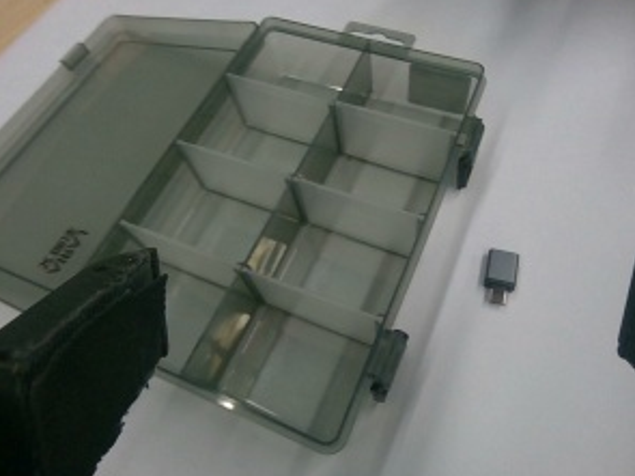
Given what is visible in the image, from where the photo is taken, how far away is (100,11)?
0.367 m

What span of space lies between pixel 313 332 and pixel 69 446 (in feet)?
0.538

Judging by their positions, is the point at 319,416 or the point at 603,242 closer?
the point at 319,416

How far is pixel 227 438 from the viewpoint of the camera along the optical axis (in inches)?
8.25

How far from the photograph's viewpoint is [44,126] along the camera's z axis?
0.306m

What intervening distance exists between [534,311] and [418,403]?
7.1 centimetres

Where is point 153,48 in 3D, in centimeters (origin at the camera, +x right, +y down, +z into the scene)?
(-11.1, -13.0, 32.6)

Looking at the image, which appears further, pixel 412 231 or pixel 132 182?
pixel 132 182

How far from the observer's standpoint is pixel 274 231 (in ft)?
0.718

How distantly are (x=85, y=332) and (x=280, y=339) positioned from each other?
0.163 m

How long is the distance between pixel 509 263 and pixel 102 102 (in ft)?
0.879

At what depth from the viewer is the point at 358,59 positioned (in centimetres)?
24.8

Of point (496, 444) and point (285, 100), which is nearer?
point (496, 444)

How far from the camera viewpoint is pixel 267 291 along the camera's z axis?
0.211 meters

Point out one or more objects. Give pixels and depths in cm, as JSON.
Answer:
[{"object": "small adapter", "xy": [498, 274], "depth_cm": 21.8}]

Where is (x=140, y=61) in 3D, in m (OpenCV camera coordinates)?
(-0.119, -0.120, 0.324)

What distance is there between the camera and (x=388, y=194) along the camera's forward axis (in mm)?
254

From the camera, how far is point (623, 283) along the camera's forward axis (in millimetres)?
215
